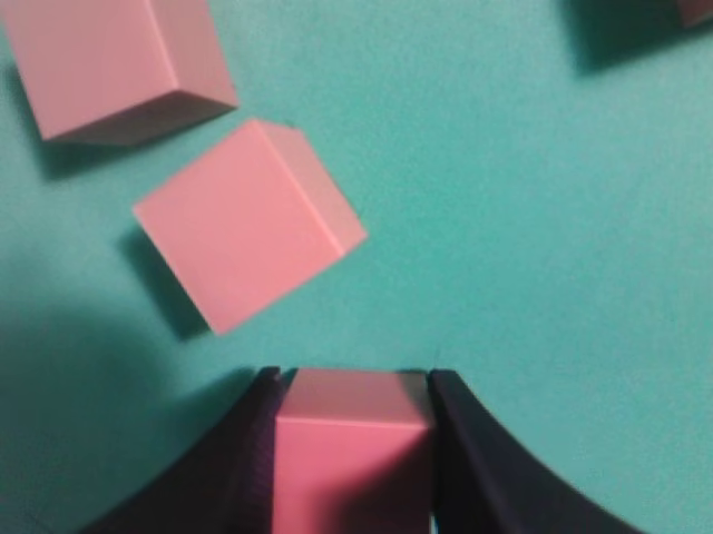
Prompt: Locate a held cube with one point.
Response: (x=351, y=446)

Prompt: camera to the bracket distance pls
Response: not in view

